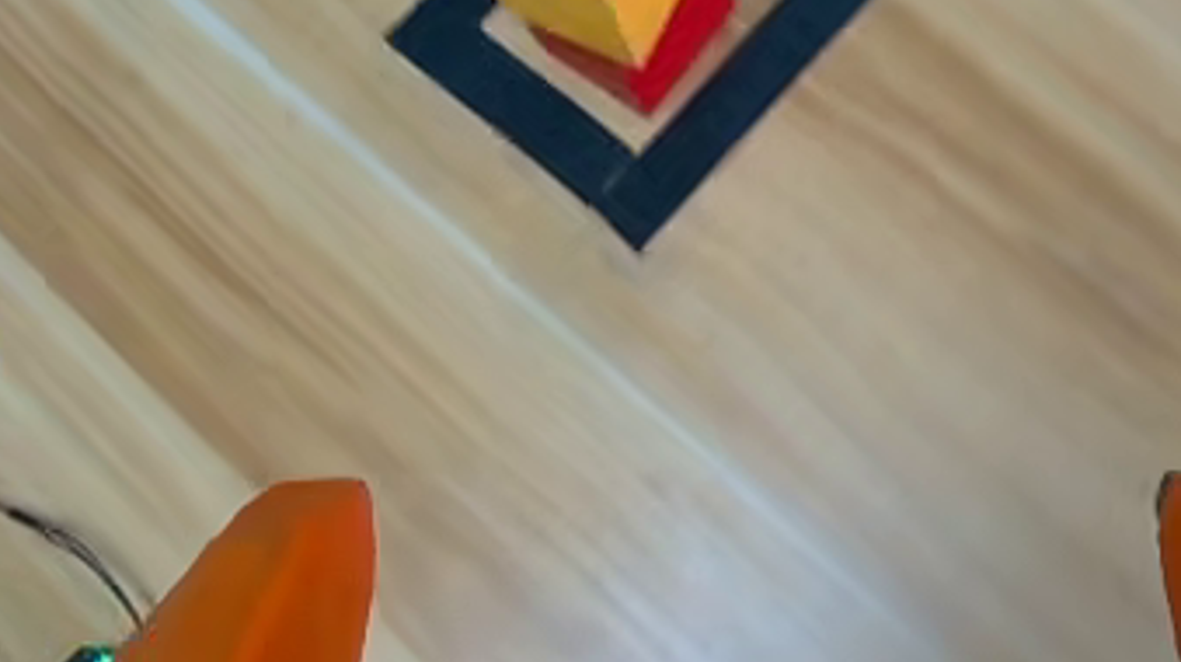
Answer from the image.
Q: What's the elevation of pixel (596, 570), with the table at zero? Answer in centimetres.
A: Its height is 0.0 cm.
